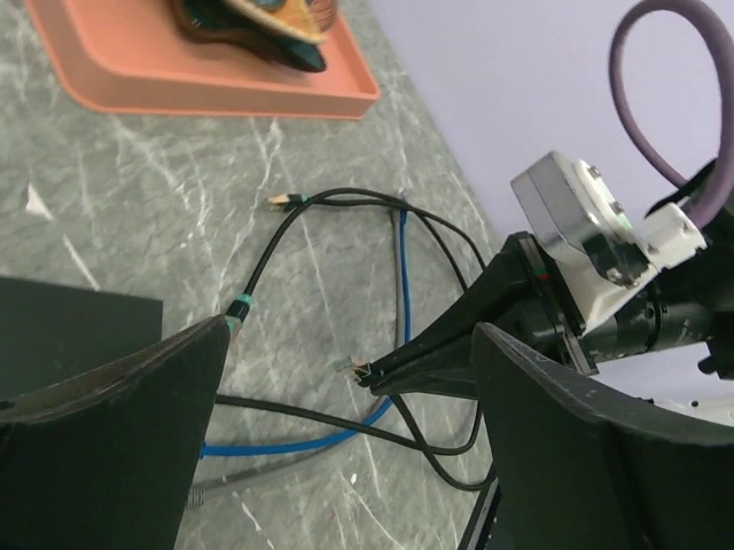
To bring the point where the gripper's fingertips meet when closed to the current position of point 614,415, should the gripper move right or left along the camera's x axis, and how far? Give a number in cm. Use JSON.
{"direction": "right", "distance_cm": 4.7}

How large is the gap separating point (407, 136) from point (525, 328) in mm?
489

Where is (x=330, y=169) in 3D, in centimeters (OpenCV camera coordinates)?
(-3.8, -11.8, 48.8)

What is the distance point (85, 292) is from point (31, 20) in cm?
20.7

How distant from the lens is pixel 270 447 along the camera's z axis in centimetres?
30.8

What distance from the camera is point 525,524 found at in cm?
9.9

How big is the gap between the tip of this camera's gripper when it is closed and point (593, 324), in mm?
129

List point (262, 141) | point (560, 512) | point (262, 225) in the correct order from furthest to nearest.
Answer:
1. point (262, 141)
2. point (262, 225)
3. point (560, 512)

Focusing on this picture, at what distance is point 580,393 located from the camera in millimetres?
86

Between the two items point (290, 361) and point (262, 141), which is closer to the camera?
point (290, 361)

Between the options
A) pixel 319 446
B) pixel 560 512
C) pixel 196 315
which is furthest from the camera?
pixel 319 446

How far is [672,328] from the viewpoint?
24.3 centimetres

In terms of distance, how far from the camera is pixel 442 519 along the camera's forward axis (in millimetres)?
418

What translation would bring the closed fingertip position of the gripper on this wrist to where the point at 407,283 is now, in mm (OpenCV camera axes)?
(53, -11, 353)

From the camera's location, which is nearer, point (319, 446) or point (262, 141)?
point (319, 446)

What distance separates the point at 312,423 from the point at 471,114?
0.590 metres

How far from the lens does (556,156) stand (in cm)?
18.2

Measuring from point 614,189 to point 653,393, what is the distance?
1.247ft

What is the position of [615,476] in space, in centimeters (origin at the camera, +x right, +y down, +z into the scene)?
(3.6, 2.8, 6.4)

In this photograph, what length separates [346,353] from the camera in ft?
1.336

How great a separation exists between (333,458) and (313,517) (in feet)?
0.148

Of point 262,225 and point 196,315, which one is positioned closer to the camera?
point 196,315

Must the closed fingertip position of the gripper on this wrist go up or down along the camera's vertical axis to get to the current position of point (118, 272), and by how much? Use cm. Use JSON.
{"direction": "up", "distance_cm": 2.1}

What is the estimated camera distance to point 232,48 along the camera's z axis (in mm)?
416

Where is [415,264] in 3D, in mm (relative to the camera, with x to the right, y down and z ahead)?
(60, -17, 539)

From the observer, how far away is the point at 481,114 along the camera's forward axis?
28.93 inches

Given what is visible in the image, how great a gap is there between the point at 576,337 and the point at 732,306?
3.10 inches
